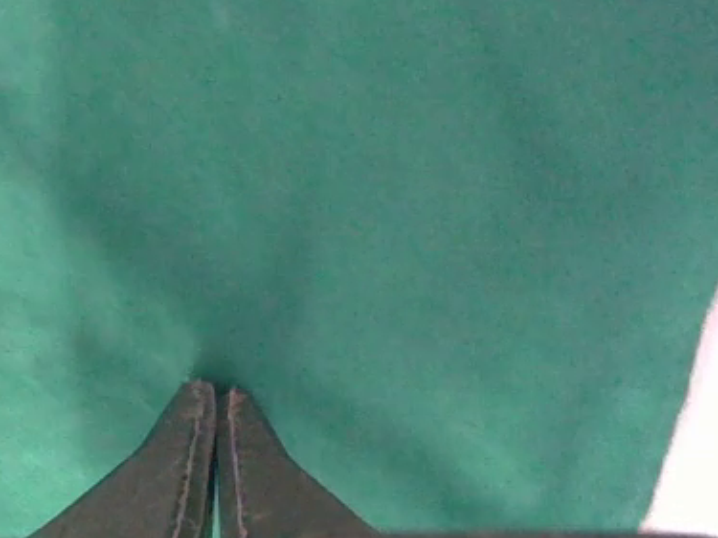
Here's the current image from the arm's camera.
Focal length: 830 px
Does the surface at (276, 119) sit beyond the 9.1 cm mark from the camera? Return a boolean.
true
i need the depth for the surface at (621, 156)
14.4 cm
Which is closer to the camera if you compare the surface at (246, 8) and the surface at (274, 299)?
the surface at (246, 8)
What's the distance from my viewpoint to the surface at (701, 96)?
14.3 cm
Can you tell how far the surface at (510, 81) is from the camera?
13.3 cm
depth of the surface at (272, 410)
15.1 cm
